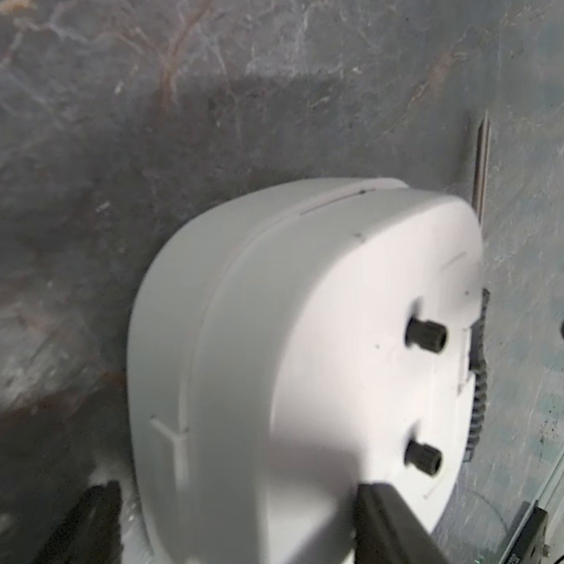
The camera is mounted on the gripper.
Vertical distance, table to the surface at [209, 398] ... 2.3 centimetres
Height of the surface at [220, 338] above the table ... 2.2 centimetres
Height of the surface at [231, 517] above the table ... 2.9 centimetres
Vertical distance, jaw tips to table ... 2.2 centimetres
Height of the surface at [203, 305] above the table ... 1.6 centimetres
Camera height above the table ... 8.1 centimetres
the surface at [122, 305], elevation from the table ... 0.0 centimetres
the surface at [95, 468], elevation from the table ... 0.0 centimetres
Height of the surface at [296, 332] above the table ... 3.5 centimetres
